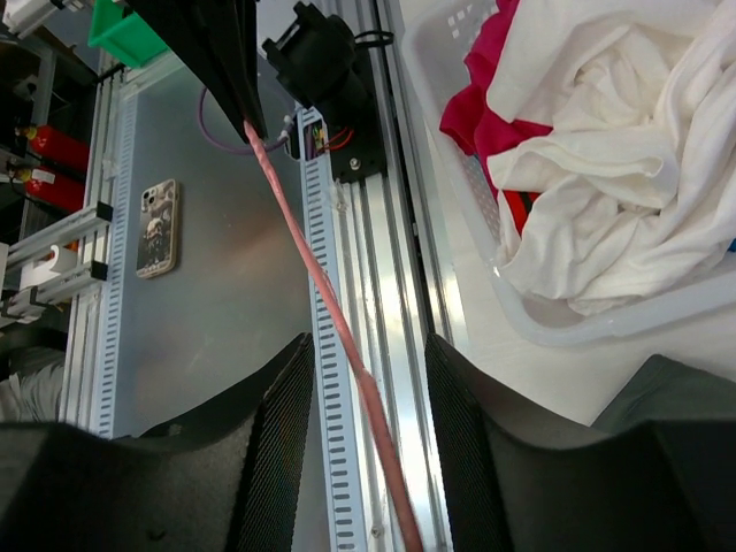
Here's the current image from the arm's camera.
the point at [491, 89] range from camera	33.0 cm
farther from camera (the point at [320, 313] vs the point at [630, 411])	the point at [320, 313]
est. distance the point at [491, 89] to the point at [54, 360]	127.5 cm
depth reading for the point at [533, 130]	34.7 cm
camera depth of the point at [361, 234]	52.4 cm
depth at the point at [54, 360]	115.2 cm
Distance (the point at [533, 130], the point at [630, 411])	23.6 cm
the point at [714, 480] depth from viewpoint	3.0 cm
